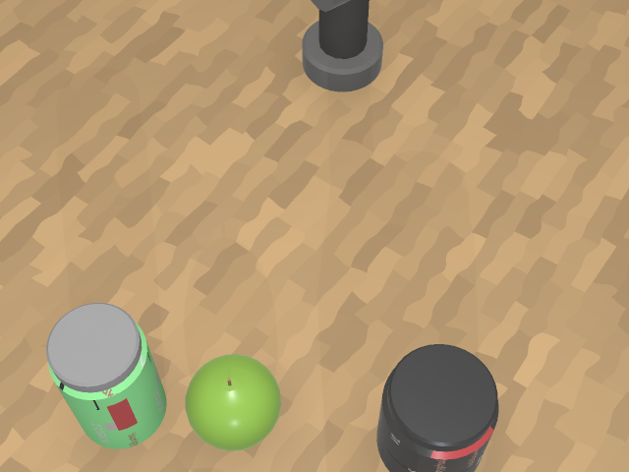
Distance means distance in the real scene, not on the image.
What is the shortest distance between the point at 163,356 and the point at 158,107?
28.9 cm

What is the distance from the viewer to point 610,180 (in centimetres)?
92.4

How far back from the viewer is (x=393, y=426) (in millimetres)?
695

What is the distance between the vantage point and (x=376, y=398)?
801mm

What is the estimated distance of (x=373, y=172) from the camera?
93.0 cm

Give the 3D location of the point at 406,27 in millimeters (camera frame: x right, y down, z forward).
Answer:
(103, -235, 1038)

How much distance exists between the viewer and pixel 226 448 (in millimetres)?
742

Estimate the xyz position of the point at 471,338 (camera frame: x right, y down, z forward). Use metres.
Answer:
(0.141, 0.092, 0.831)

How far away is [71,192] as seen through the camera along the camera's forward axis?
0.919 m

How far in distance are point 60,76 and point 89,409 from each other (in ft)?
1.449

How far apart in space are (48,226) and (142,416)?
0.821ft

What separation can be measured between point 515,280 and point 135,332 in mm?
367

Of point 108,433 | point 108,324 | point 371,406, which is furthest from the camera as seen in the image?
point 371,406

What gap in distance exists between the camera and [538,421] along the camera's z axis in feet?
2.589

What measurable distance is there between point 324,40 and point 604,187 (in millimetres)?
320

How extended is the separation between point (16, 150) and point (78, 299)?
0.634 ft

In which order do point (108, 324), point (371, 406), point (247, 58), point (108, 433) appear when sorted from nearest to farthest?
point (108, 324) < point (108, 433) < point (371, 406) < point (247, 58)

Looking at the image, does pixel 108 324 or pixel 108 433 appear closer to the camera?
pixel 108 324

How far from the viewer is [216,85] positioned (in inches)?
39.10

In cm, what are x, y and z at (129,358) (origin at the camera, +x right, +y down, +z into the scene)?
(-13.6, 9.0, 67.8)

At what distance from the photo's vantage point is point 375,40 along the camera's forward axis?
3.212 ft

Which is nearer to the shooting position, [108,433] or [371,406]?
[108,433]
